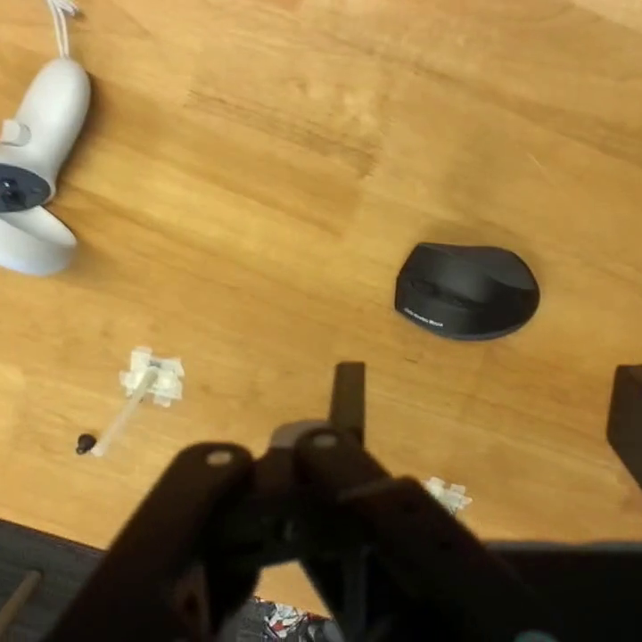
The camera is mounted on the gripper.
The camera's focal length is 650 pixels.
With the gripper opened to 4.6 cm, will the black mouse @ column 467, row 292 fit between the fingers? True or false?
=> false
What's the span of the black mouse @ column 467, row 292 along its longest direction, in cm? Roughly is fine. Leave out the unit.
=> 10
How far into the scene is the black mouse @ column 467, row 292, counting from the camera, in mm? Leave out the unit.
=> 446
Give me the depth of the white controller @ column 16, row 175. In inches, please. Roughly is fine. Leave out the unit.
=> 17
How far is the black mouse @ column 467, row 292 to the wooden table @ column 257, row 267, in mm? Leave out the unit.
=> 154
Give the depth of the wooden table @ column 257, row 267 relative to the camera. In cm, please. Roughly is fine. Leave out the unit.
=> 48
